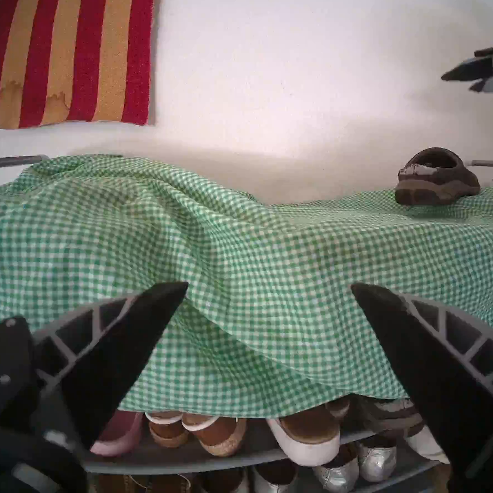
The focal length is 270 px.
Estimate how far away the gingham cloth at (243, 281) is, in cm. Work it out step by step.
Actual span ≈ 18.0 cm
Endpoints: (233, 416), (251, 196)
Apparent span = √((251 - 233)² + (416 - 196)²) = 221 px
Distance = focal length × actual span / apparent span = 270 × 18.0 / 221 = 22.0 cm
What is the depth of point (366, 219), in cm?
24.1
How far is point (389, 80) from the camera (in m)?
0.555
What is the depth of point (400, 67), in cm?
55.6
